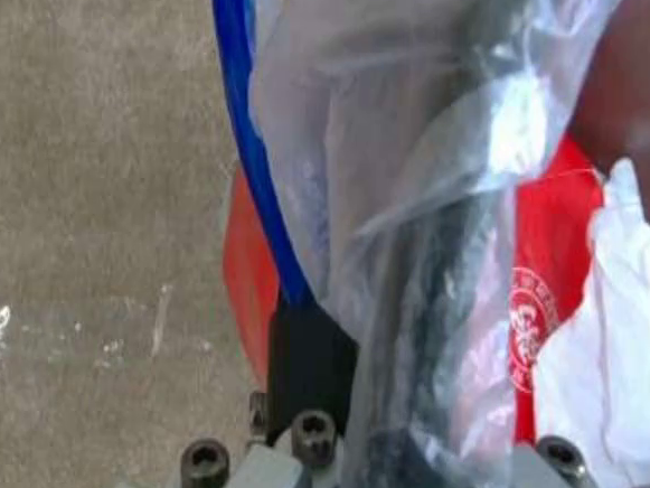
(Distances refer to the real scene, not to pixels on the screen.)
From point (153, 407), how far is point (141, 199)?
0.125 meters

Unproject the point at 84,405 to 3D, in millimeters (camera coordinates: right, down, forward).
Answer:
(-184, 93, 401)

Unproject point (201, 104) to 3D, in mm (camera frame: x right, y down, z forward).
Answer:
(-104, -87, 459)

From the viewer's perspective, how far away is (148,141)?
17.28 inches

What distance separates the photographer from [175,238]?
17.30 inches

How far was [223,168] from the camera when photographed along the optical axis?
0.460 meters

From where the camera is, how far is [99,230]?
0.418 metres

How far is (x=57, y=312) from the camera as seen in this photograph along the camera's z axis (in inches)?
15.76

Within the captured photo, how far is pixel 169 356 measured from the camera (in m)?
0.428

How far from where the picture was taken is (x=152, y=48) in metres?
0.448

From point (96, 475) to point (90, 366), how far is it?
63mm

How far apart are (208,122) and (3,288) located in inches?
7.34

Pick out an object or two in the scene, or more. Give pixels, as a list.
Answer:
- white tissue (625, 339)
- red-and-white packet (554, 250)

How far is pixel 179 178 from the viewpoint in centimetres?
44.6
